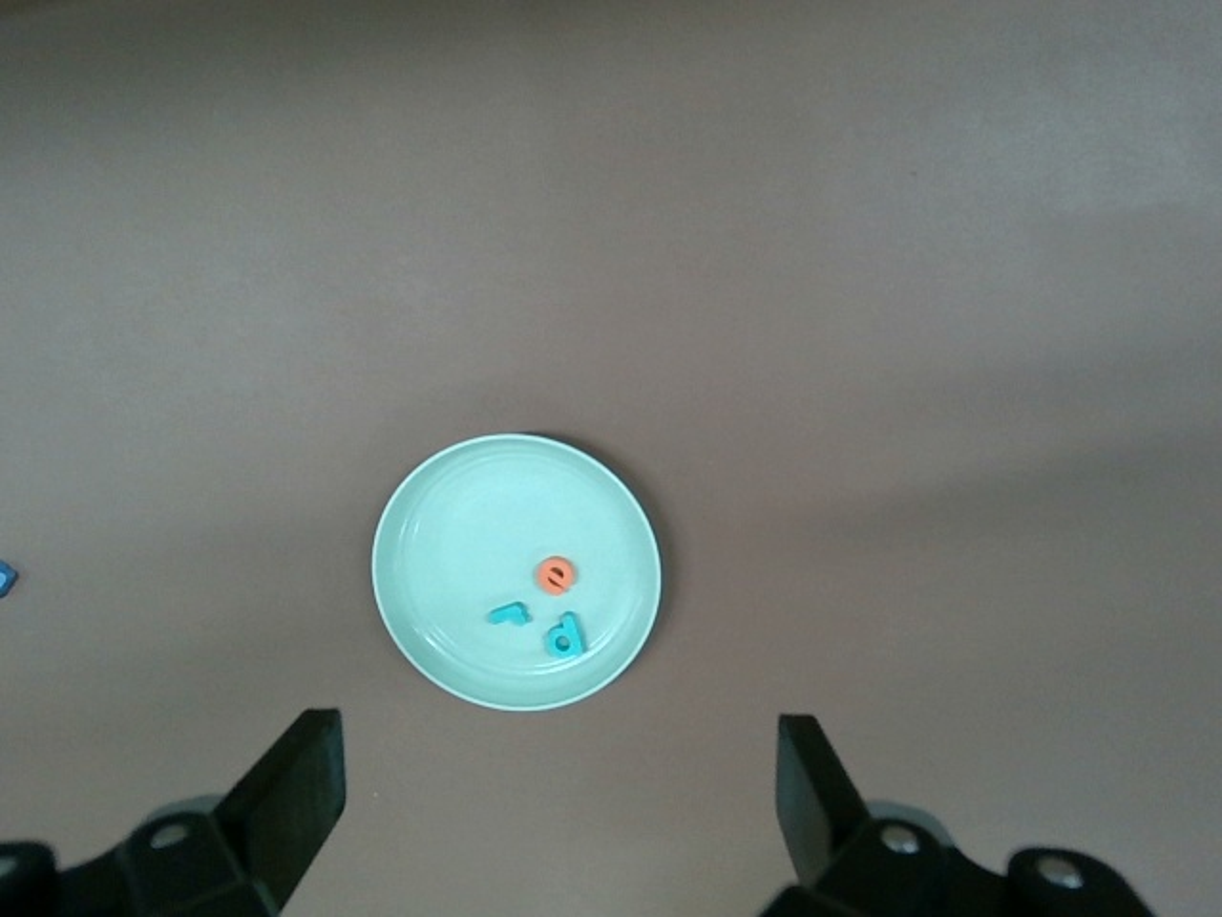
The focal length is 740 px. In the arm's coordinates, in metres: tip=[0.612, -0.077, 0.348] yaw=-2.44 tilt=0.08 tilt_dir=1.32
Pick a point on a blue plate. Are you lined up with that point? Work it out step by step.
Blue plate: at (516, 553)
Spot straight below the gripper: (629, 464)
Gap right in the picture: about -0.080 m
Gap up in the picture: about -0.062 m
Picture right, in the arm's axes = (cos(yaw), sin(yaw)) = (cos(-2.44), sin(-2.44)) = (-0.764, -0.645)
Picture up, in the arm's axes = (-sin(yaw), cos(yaw)) = (0.645, -0.764)
Move = gap right * picture right + gap up * picture up = -0.080 * (-0.764, -0.645) + (-0.062) * (0.645, -0.764) = (0.021, 0.099) m
New position = tip + move = (0.612, -0.077) + (0.021, 0.099) = (0.633, 0.022) m
Distance to move = sqrt(0.021^2 + 0.099^2) = 0.101 m
Lined up (within 0.02 m)? 0.101 >= 0.02, so no
